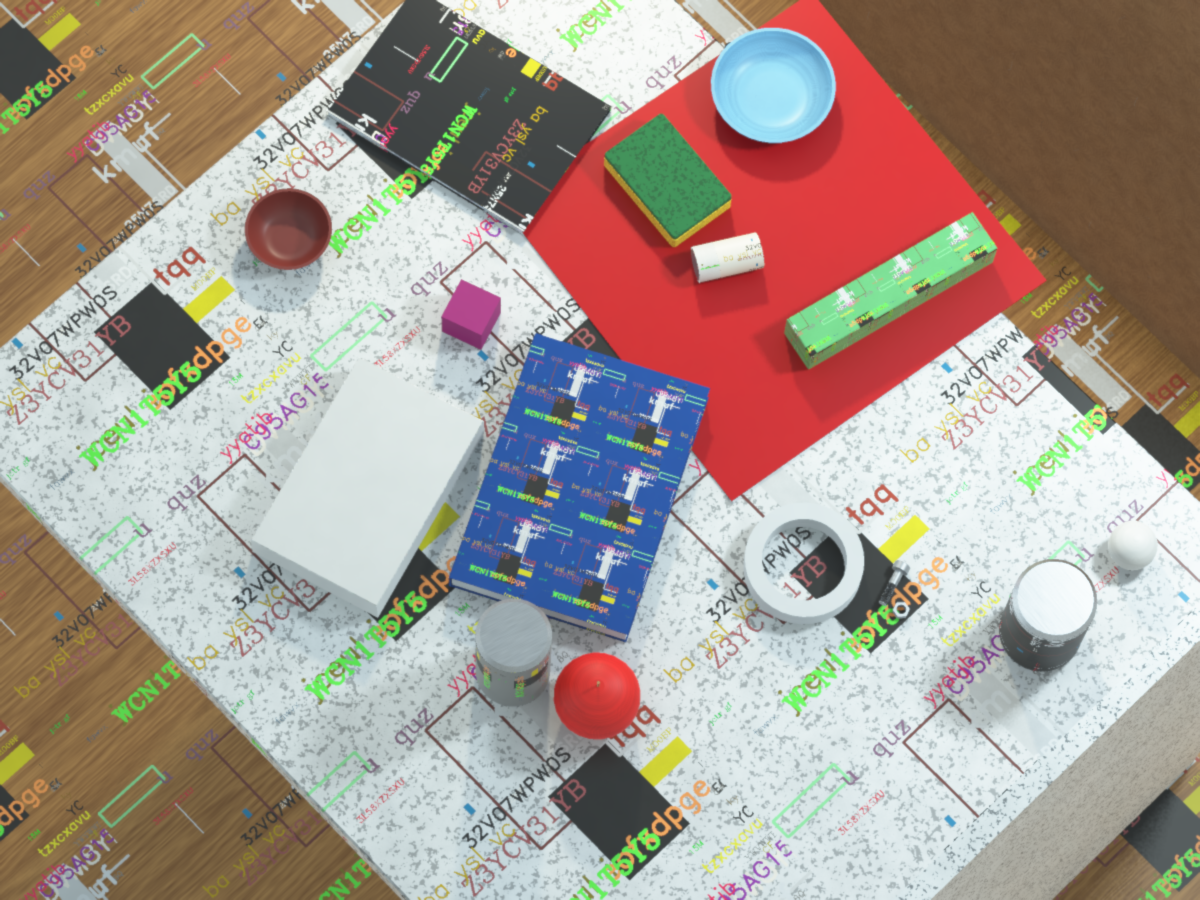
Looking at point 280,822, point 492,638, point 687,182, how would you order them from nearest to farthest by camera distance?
point 492,638
point 687,182
point 280,822

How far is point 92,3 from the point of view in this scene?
15.178ft

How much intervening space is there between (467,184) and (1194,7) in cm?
68.9

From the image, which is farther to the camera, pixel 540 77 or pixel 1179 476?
pixel 1179 476

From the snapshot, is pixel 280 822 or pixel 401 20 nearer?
pixel 401 20

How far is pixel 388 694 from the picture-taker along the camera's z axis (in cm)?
373.4

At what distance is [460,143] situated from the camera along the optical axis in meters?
3.890

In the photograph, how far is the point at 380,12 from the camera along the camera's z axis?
4.632 meters

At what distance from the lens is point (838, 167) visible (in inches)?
153.60

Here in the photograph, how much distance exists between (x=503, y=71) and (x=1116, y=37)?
610 mm

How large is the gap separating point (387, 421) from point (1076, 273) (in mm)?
1064

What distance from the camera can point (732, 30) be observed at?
463.6 cm

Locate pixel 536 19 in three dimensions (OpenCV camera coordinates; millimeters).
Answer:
(-59, -402, 3943)

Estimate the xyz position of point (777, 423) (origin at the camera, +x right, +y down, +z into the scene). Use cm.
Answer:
(16.1, -2.4, 382.1)

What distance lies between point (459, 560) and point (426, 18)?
533 millimetres

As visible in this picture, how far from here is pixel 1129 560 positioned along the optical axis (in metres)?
3.755

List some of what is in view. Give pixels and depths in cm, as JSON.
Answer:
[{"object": "box", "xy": [890, 290], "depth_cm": 382.4}, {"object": "bowl", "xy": [288, 229], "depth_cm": 386.6}]

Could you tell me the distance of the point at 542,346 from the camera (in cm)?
381.0
